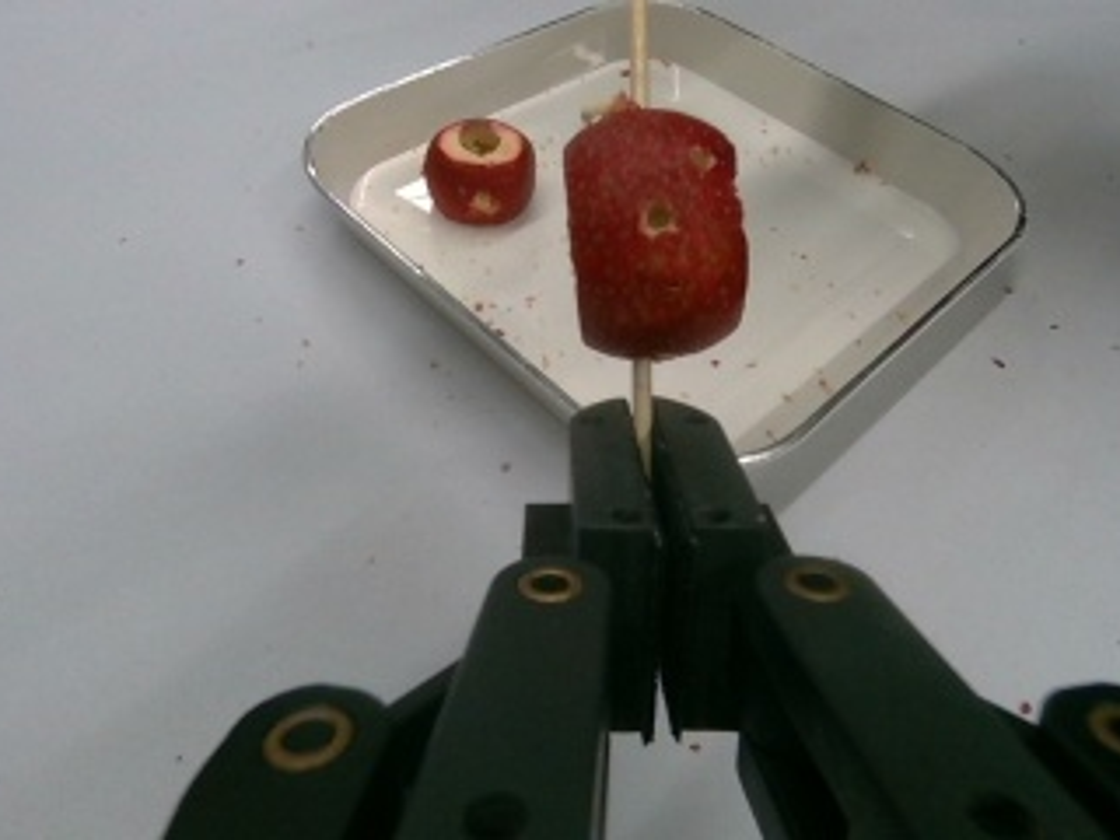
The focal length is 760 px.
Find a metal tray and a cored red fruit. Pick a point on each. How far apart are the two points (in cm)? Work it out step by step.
Metal tray: pixel (883, 208), depth ≈ 21.9 cm
Cored red fruit: pixel (481, 155), depth ≈ 20.0 cm
Difference in the image plane ≈ 11.5 cm
Depth difference = 21.9 − 20.0 = 1.9 cm
Straight-line distance = √(difference in the image plane² + depth difference²) = √(11.5² + 1.9²) = 11.7 cm
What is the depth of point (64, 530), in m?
0.145
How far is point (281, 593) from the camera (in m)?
0.140
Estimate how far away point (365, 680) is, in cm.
13.2
